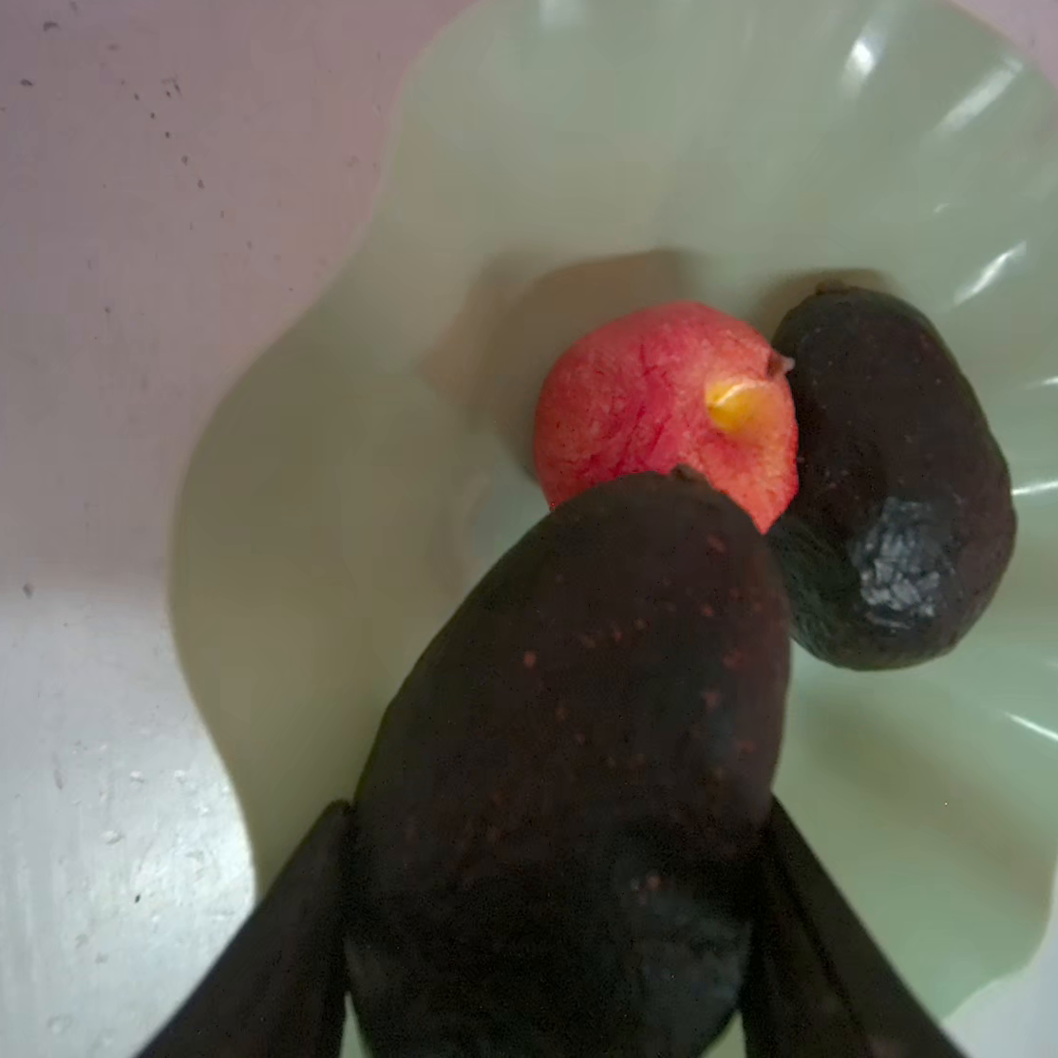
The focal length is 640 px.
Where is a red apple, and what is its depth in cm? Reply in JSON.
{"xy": [667, 390], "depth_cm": 12.5}
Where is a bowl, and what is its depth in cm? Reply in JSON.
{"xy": [724, 129], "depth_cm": 12.6}
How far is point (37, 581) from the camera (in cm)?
12.9
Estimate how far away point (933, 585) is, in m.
0.146
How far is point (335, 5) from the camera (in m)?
0.140
